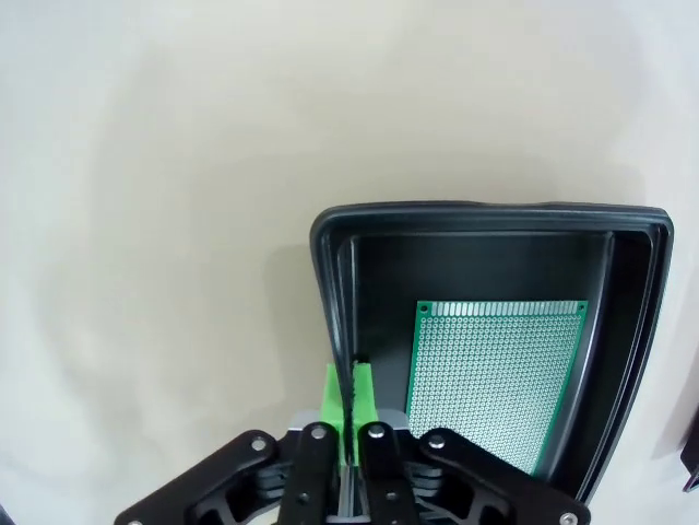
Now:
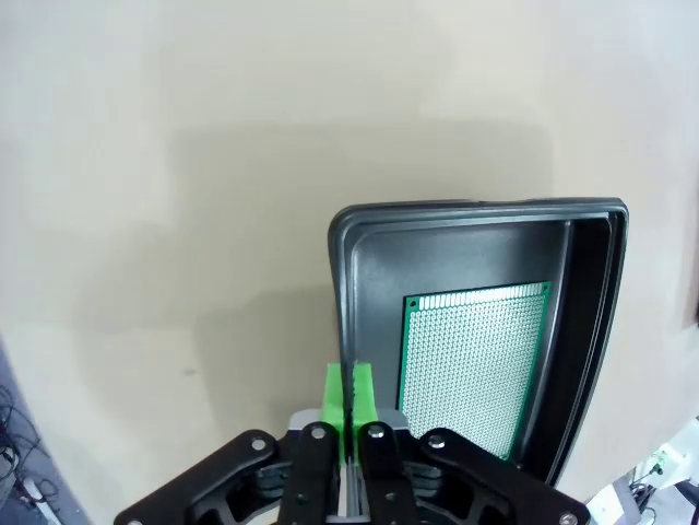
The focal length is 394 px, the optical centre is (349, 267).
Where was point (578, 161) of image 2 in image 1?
hidden
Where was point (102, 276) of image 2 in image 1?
out of view
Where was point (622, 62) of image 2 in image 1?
[521, 21]
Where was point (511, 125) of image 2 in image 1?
[211, 164]
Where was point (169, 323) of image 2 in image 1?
out of view
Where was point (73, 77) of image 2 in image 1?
out of view
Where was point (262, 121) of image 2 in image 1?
out of view
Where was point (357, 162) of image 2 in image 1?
[38, 227]
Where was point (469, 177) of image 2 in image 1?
[147, 244]
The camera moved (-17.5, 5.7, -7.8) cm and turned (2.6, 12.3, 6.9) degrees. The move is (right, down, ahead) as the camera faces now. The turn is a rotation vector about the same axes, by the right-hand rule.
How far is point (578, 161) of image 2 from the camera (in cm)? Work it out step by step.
In image 1: hidden, so can't triangulate
Depth ~ 22.0 cm
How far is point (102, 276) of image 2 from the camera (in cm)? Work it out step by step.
In image 1: out of view, so can't triangulate
Depth ~ 16.4 cm
